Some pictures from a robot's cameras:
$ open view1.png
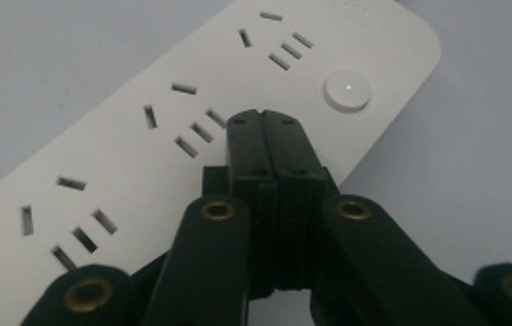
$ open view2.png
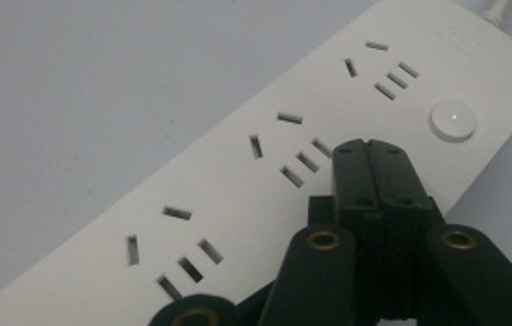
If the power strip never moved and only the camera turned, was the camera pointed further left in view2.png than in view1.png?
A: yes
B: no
A
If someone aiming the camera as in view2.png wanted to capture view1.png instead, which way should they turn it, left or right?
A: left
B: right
B
